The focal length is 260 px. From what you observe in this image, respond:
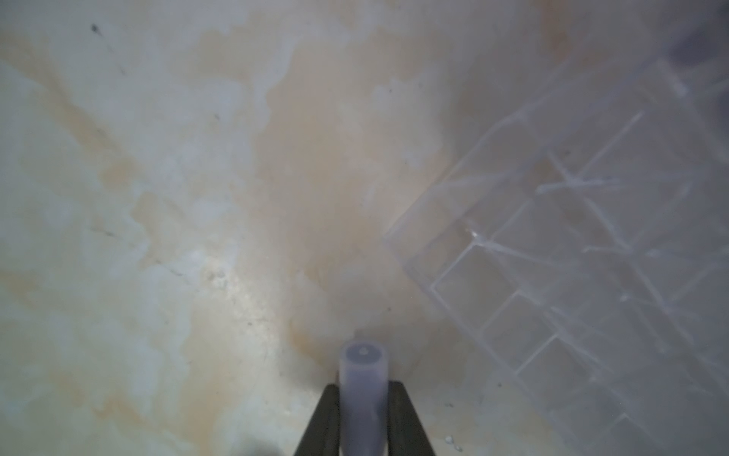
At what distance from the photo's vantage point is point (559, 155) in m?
0.09

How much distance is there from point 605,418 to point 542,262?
0.07 m

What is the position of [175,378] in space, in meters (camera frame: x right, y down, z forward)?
(-0.067, 0.046, 0.093)

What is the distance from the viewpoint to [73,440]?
9.6 cm

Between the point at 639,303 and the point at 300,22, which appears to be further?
the point at 639,303

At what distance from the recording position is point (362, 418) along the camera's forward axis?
8.1 centimetres

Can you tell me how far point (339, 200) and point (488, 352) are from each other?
7.7 centimetres

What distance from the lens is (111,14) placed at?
0.07 metres

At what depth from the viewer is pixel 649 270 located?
9.4 cm

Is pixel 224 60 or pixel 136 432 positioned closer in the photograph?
pixel 224 60

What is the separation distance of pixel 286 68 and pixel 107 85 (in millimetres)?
52

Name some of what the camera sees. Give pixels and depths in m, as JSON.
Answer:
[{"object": "lilac lipstick", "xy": [362, 363], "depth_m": 0.081}, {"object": "desk", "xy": [157, 198], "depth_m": 0.081}, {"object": "organizer", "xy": [572, 256], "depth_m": 0.092}]

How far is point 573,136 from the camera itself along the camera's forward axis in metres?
0.08

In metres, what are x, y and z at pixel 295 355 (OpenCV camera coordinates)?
(-0.024, 0.038, 0.094)

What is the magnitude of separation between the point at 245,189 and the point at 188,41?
41mm

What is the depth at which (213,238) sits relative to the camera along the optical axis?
3.32 inches

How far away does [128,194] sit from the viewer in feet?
0.26
